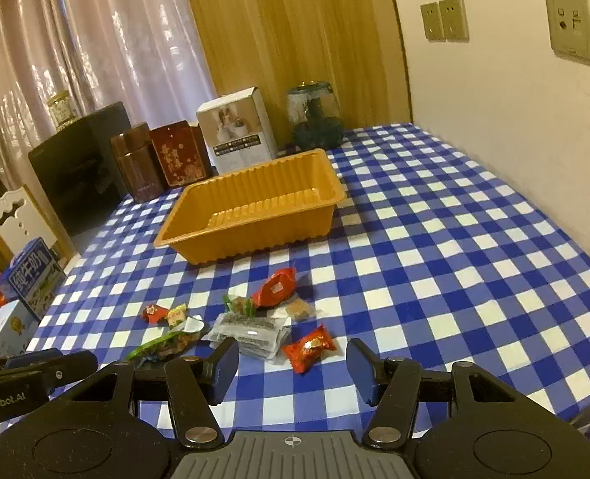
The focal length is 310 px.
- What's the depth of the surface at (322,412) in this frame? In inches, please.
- 9.1 inches
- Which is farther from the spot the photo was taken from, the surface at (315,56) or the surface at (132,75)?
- the surface at (132,75)
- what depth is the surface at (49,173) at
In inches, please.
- 33.1 inches
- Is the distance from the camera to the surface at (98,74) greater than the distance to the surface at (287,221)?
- yep
